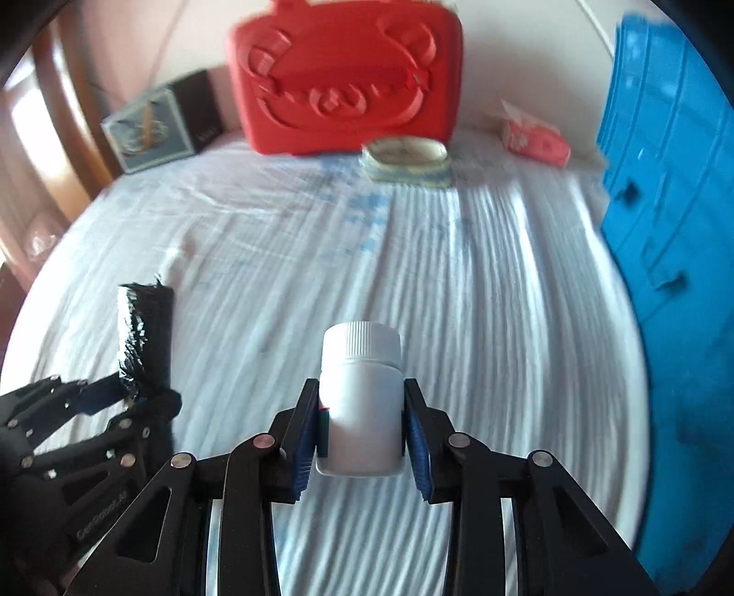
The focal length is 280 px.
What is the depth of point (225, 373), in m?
0.193
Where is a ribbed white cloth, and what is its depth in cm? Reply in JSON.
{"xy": [459, 275], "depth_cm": 22.7}
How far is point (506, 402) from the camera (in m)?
0.170
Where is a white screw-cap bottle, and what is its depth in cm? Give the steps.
Position in the image: (360, 367)
Opposite edges: (319, 398), (403, 400)
Apparent span = sqrt((403 - 319)**2 + (400 - 398)**2) = 84 px
True span ~ 3.1 cm
Distance = focal length * true span / apparent span = 280 * 3.1 / 84 = 10.3 cm
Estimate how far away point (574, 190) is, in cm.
30.7
